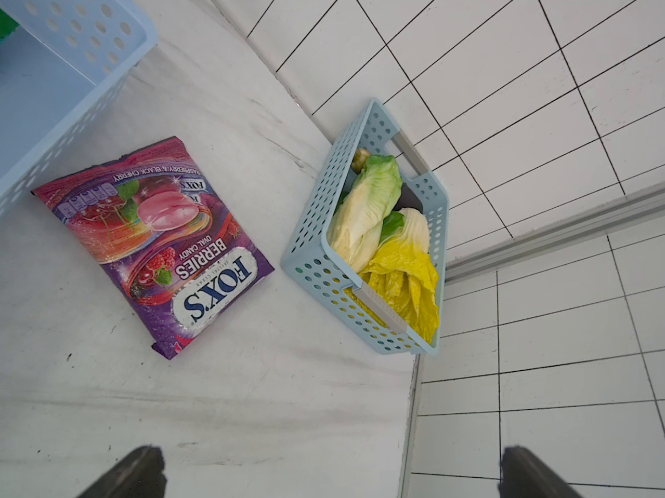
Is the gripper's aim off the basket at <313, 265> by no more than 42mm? no
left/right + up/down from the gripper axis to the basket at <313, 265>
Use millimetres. 23 to the left and 76 down
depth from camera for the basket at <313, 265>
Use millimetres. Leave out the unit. 371
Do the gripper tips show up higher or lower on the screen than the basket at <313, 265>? lower
